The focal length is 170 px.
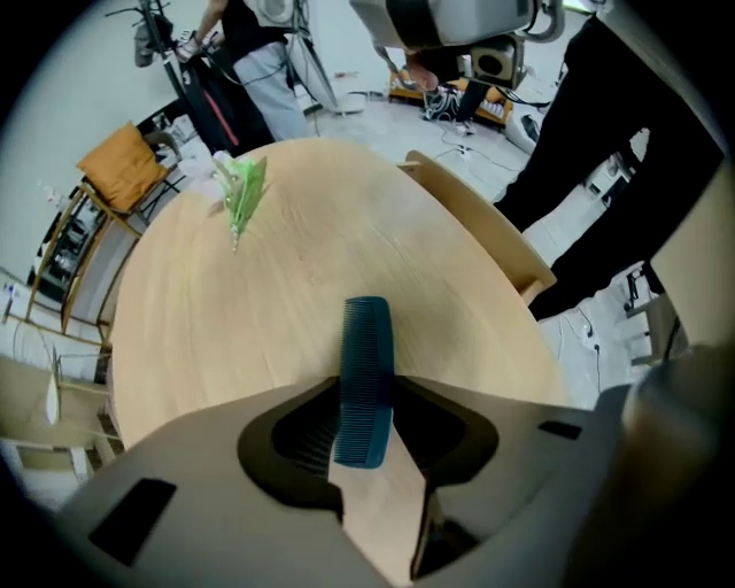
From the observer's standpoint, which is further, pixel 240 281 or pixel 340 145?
pixel 340 145

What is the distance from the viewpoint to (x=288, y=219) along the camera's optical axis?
6.65 inches

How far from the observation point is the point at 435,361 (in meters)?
0.12

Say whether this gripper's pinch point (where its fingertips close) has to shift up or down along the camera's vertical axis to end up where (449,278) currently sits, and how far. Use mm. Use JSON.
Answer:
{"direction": "up", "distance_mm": 67}

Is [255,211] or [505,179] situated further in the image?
[505,179]

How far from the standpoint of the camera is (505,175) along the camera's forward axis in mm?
1023

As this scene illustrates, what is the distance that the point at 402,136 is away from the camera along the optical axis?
1.19 meters

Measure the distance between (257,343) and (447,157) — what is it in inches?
62.88

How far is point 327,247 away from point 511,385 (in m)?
0.20

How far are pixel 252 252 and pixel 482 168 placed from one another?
1654 mm

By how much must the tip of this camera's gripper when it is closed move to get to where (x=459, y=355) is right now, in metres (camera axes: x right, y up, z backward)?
(0.063, 0.008, -0.007)

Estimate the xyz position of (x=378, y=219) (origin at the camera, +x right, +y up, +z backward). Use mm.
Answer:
(13, 75, -168)

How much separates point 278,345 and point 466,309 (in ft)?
0.49

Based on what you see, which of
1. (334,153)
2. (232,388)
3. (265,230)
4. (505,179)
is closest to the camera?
(232,388)

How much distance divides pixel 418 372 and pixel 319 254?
0.13m

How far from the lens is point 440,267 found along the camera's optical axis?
14.6 centimetres

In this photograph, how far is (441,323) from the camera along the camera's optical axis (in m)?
0.13

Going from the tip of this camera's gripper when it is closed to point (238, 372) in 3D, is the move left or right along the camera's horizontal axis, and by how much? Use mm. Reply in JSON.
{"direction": "left", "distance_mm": 105}

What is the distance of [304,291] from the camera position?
137mm

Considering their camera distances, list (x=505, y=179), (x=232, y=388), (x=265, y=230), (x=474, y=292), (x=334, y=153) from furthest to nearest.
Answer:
(x=505, y=179)
(x=334, y=153)
(x=265, y=230)
(x=474, y=292)
(x=232, y=388)

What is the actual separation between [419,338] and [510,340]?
8.2cm

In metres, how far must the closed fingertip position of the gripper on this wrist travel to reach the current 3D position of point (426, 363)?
0.04

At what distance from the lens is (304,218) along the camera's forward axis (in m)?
0.17

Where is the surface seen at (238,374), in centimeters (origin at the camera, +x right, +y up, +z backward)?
(-9.6, -6.1, -10.8)

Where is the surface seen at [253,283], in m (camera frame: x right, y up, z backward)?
(-0.099, 0.010, -0.139)

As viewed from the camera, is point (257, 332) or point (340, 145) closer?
point (257, 332)

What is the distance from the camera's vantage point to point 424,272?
0.473 ft
